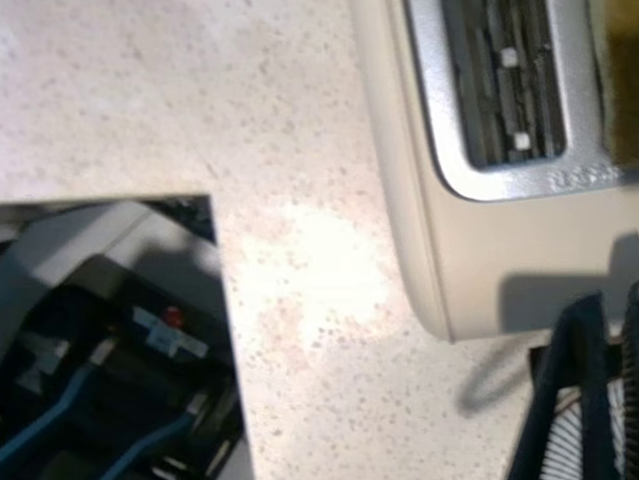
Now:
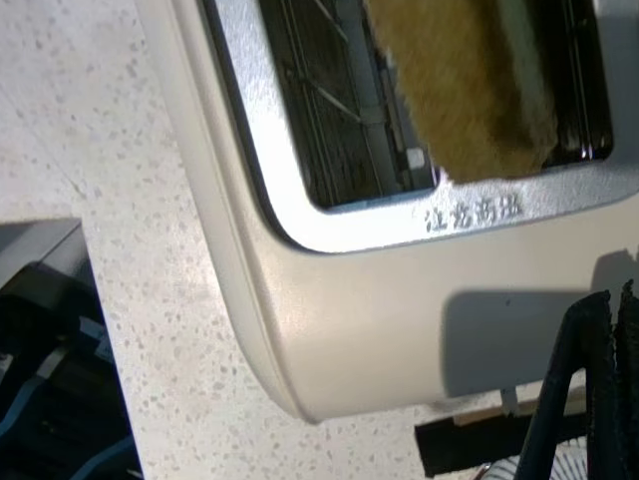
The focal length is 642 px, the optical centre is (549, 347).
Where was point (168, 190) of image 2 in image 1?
[286, 171]
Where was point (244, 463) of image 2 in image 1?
[333, 415]
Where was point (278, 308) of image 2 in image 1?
[440, 244]
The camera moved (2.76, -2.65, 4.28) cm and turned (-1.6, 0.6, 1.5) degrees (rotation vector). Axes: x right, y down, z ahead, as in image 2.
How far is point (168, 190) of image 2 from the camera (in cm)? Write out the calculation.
Match in image 1: (286, 171)
Lens distortion: small
Without the rotation = (286, 171) rotated by (1.6, -0.6, -1.5) degrees = (271, 158)
Disparity in x = 271 − 168 = 103 px
Pixels from centre = 271 − 549 = -278 px
Depth = (focal length × move right − pixels from centre × move ahead) ÷ disparity = (642 × 2.76 − (-278) × 4.28) ÷ 103 = (1771.92 − (-1189.84)) ÷ 103 = 2961.76 ÷ 103 = 28.8 cm
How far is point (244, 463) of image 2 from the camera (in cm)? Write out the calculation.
Match in image 1: (333, 415)
Lens distortion: small
Without the rotation = (333, 415) rotated by (1.6, -0.6, -1.5) degrees = (328, 403)
Disparity in x = 328 − 244 = 84 px
Pixels from centre = 328 − 549 = -221 px
Depth = (focal length × move right − pixels from centre × move ahead) ÷ disparity = (642 × 2.76 − (-221) × 4.28) ÷ 84 = (1771.92 − (-945.88)) ÷ 84 = 2717.8 ÷ 84 = 32.4 cm
